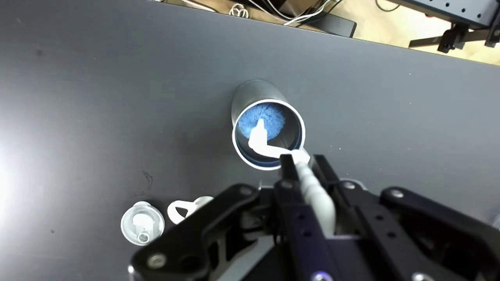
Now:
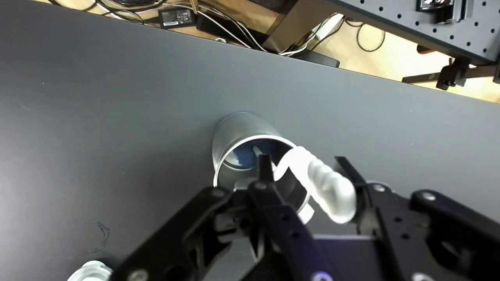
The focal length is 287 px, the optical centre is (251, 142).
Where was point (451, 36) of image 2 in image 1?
[447, 4]
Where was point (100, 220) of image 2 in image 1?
[144, 169]
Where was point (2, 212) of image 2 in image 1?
[70, 163]
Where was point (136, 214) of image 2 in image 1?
[173, 165]
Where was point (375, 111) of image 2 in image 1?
[375, 75]
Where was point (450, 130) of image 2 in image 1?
[446, 90]
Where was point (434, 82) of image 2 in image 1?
[436, 45]
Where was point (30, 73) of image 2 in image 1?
[83, 50]
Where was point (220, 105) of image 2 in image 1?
[238, 74]
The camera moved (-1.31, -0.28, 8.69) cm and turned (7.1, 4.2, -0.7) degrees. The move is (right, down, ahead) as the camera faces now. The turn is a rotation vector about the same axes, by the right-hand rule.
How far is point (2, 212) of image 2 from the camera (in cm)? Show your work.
Match in image 1: (70, 163)
Lens distortion: small
With the camera's turn undone = (70, 163) rotated by (-7.1, -4.2, 0.7) degrees = (35, 199)
Shift in x = 35 - 2 = 33 px
Pixels from centre = 35 - 251 = -216 px
Depth = (focal length × move right - pixels from centre × move ahead) / shift = (287 × (-1.31) - (-216) × 8.69) / 33 = (-375.97 - (-1877.04)) / 33 = 1501.07 / 33 = 45.5 cm
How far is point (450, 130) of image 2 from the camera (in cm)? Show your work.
Match in image 1: (446, 90)
Lens distortion: small
With the camera's turn undone = (446, 90) rotated by (-7.1, -4.2, 0.7) degrees = (415, 130)
Shift in x = 415 - 450 = -35 px
Pixels from centre = 415 - 251 = 164 px
Depth = (focal length × move right - pixels from centre × move ahead) / shift = (287 × (-1.31) - 164 × 8.69) / (-35) = (-375.97 - 1425.16) / (-35) = -1801.13 / (-35) = 51.5 cm
